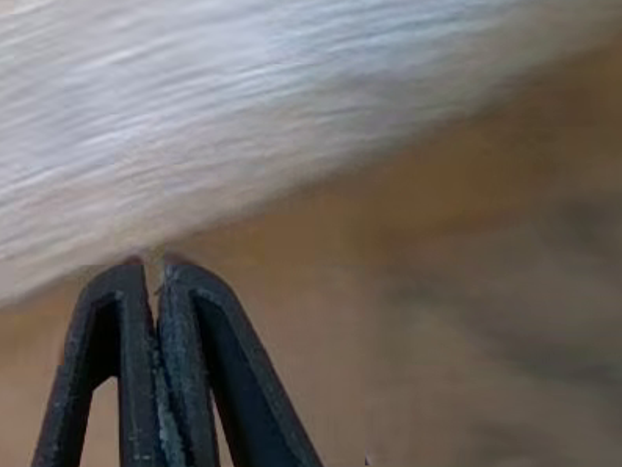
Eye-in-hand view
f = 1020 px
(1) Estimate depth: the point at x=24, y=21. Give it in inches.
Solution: Estimated at 10.9in.
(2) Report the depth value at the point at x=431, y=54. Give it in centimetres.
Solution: Its depth is about 30.8cm.
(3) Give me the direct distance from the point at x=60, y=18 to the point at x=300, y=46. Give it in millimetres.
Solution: About 67mm.
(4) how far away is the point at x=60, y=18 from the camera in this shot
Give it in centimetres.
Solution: The depth is 27.9cm.
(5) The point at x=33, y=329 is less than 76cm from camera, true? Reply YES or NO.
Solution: YES
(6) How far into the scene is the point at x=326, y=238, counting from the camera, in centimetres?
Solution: Approximately 32.8cm.
